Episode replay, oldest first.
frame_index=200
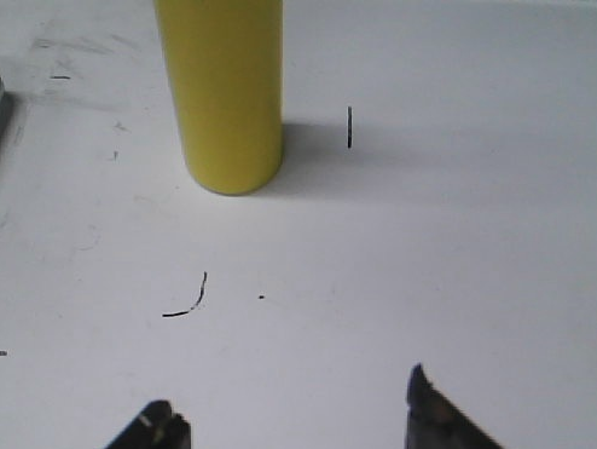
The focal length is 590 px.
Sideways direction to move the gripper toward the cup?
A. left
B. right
A
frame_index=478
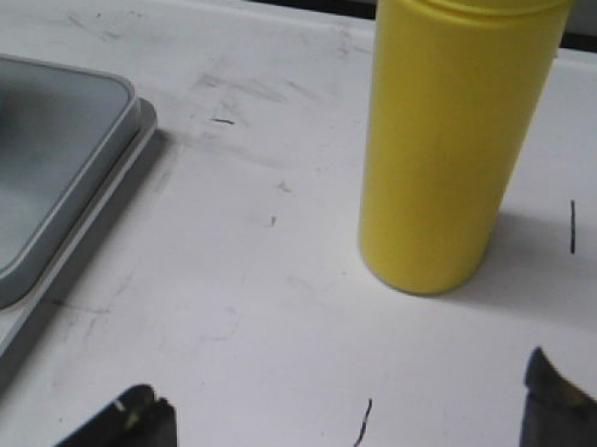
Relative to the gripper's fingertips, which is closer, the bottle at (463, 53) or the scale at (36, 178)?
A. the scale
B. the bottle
B
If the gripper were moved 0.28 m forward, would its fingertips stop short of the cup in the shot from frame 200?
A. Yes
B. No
B
